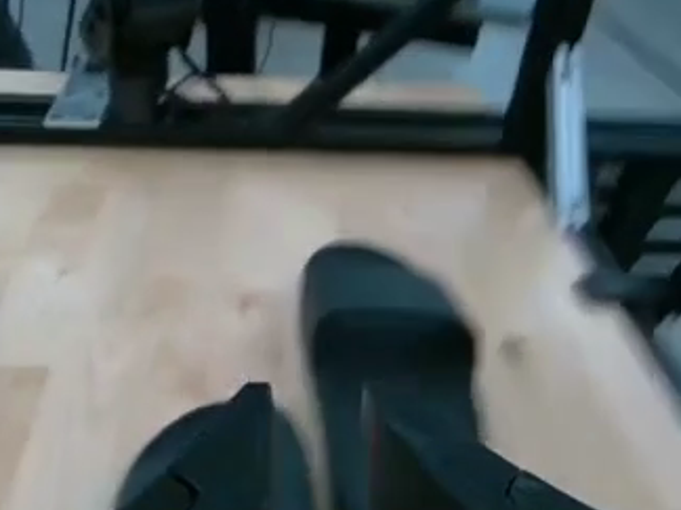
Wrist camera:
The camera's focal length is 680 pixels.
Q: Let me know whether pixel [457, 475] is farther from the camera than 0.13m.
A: No.
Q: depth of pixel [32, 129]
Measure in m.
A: 0.610m from the camera.
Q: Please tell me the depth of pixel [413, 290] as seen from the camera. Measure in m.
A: Roughly 0.405m.
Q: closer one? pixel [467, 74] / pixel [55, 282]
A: It looks like pixel [55, 282] is nearer.
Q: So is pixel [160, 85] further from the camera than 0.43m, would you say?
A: Yes.
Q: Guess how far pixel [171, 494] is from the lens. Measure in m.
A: Looks like 0.067m.
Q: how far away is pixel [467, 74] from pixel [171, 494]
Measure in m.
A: About 0.818m, straight-line.
